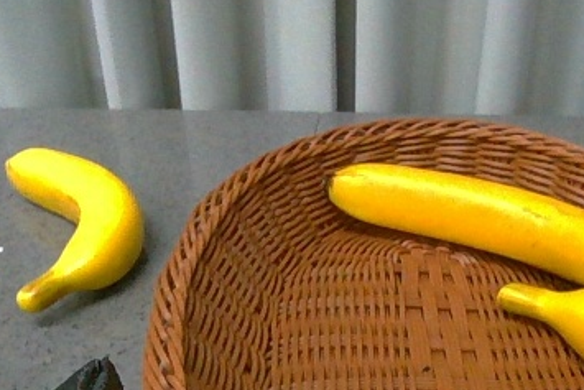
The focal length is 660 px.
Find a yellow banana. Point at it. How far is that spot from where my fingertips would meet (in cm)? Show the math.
Where the fingertips would meet: at (363, 370), depth ≈ 10.0 cm
Yellow banana: at (532, 227), depth ≈ 34.5 cm
Ahead = object depth - fingertip depth = 34.5 - 10.0 = 24.5 cm
Right of the fingertips ≈ 10.8 cm
Down from the fingertips ≈ -2.0 cm
Straight-line distance = √(ahead² + right² + down²) = √(24.5² + 10.8² + (-2.0)²) = 26.8 cm
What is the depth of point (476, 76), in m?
0.63
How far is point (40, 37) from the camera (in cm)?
63.5
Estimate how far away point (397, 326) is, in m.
0.33
